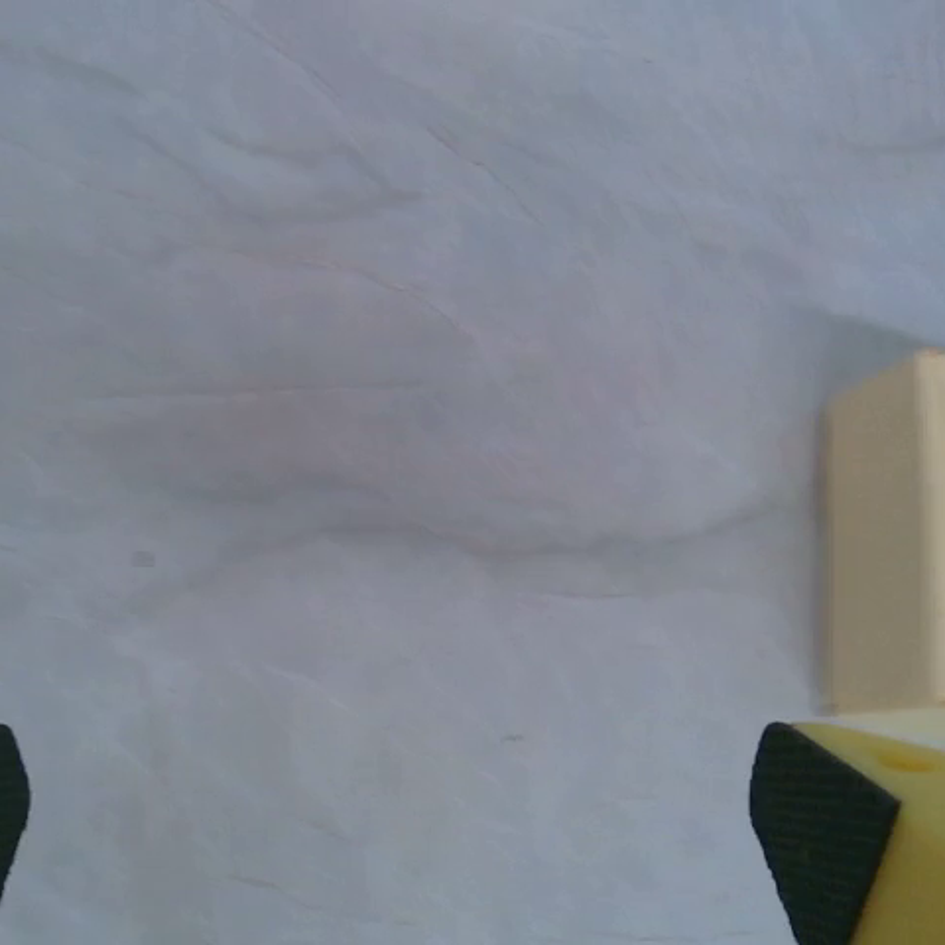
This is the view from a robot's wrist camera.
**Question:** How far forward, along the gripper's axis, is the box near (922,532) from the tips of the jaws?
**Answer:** About 11.6 centimetres

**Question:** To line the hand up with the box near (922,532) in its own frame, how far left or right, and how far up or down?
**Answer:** Right 15.0 centimetres / down 3.5 centimetres

